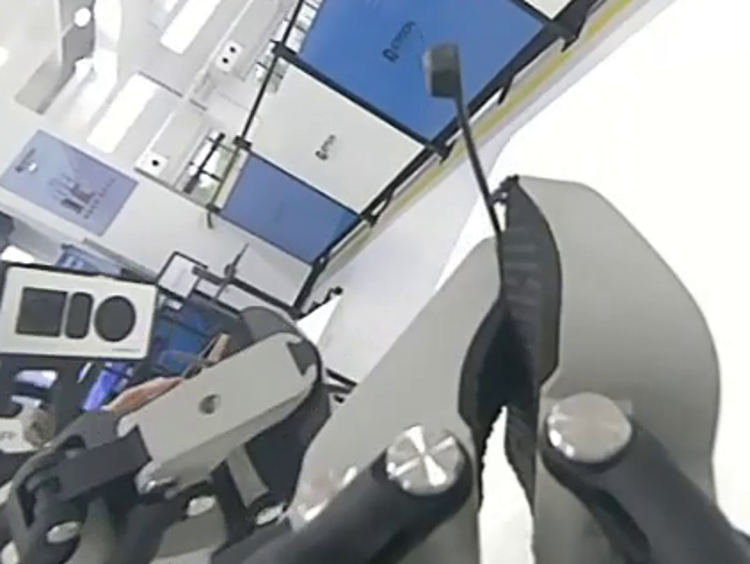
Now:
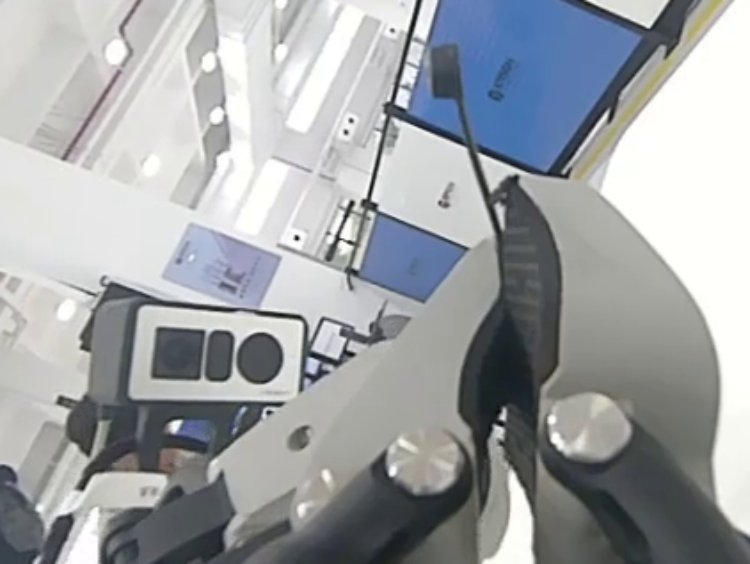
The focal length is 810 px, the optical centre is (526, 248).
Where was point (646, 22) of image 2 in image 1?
[549, 12]
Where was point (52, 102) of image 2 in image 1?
out of view
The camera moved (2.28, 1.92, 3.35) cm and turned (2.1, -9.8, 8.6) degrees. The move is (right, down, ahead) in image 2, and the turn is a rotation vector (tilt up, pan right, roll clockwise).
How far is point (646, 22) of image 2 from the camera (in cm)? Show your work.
In image 1: (549, 12)
Lens distortion: small
Without the rotation = (549, 12) rotated by (-2.1, 9.8, -8.6) degrees = (654, 29)
Parallax in x = 654 − 646 = 8 px, too small to triangulate
Estimated depth ≈ 319.9 cm
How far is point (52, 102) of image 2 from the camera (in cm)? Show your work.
In image 1: out of view, so can't triangulate
Estimated depth ≈ 545.5 cm
